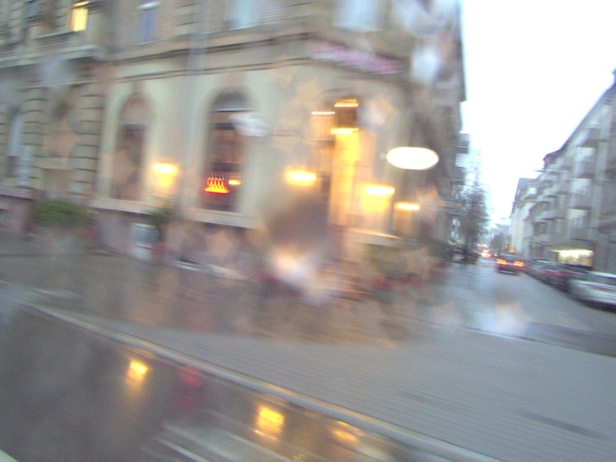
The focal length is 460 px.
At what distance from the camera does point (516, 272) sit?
131 feet

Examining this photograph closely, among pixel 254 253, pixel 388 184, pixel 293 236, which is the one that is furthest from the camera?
pixel 388 184

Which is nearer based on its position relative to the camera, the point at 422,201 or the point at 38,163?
the point at 38,163

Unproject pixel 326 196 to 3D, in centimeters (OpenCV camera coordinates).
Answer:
(58, -105, 1438)

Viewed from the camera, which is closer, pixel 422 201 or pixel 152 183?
pixel 152 183

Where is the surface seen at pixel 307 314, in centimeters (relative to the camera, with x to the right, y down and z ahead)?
(-2, 154, 873)

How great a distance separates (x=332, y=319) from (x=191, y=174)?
700 centimetres

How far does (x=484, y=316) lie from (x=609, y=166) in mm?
29825

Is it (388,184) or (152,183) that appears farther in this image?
(152,183)

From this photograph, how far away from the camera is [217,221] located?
41.3 feet

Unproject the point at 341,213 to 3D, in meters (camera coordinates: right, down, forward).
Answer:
(0.99, -0.48, 13.46)

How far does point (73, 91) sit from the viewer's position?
54.2 feet

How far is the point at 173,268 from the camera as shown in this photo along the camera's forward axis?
1266 centimetres

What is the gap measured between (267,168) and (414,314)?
16.9ft

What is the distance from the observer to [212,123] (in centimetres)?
1325

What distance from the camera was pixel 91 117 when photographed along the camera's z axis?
1565 cm

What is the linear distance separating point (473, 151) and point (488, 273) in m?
29.7

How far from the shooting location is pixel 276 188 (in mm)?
11758

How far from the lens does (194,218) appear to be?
1306 centimetres

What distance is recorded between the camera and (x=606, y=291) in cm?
1862

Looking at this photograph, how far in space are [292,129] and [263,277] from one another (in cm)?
392

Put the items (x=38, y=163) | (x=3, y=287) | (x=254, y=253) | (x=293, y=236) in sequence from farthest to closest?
(x=38, y=163) > (x=254, y=253) > (x=293, y=236) > (x=3, y=287)

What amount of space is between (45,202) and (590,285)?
21.0m
